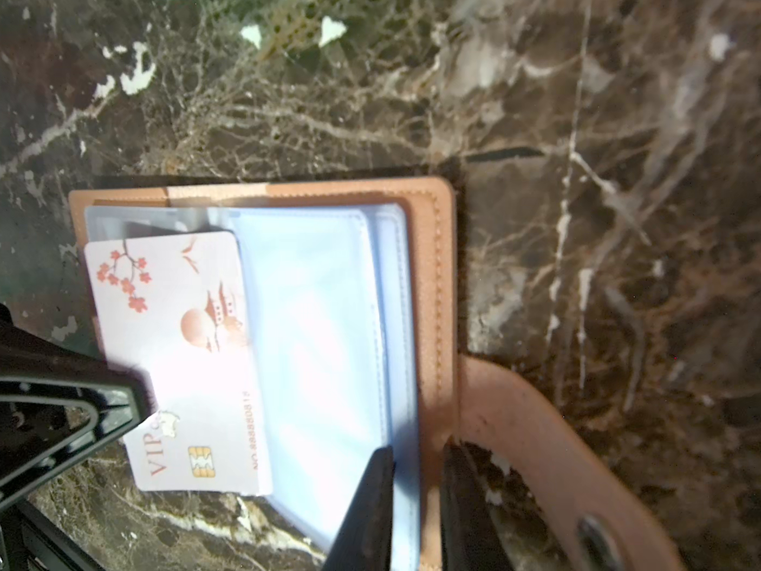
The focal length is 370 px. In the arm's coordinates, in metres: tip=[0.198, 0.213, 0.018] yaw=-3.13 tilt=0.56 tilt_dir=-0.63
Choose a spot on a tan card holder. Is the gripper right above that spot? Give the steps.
Tan card holder: at (433, 281)
Going straight down, the gripper lands at: (410, 466)
Gap right in the image ≈ 0.005 m
Gap up in the image ≈ 0.045 m
Image right, in the arm's axes = (cos(yaw), sin(yaw)) = (cos(-3.13), sin(-3.13)) = (-1.000, -0.012)
Image up, in the arm's axes = (-sin(yaw), cos(yaw)) = (0.012, -1.000)
Move = gap right × image right + gap up × image up = 0.005 × (-1.000, -0.012) + 0.045 × (0.012, -1.000) = (-0.004, -0.045) m
Target = tip + move = (0.198, 0.213) + (-0.004, -0.045) = (0.194, 0.168) m
Distance to move = √((-0.004)² + (-0.045)²) = 0.045 m
Lined up (within 0.02 m)? 0.045 ≥ 0.02, so no
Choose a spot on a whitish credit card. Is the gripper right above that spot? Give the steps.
Whitish credit card: at (179, 337)
Going straight down, the gripper lands at: (410, 466)
Gap right in the image ≈ -0.081 m
Gap up in the image ≈ 0.022 m
Image right, in the arm's axes = (cos(yaw), sin(yaw)) = (cos(-3.13), sin(-3.13)) = (-1.000, -0.012)
Image up, in the arm's axes = (-sin(yaw), cos(yaw)) = (0.012, -1.000)
Move = gap right × image right + gap up × image up = -0.081 × (-1.000, -0.012) + 0.022 × (0.012, -1.000) = (0.081, -0.021) m
Target = tip + move = (0.198, 0.213) + (0.081, -0.021) = (0.279, 0.192) m
Distance to move = √(0.081² + (-0.021)²) = 0.084 m
Lined up (within 0.02 m)? 0.084 ≥ 0.02, so no
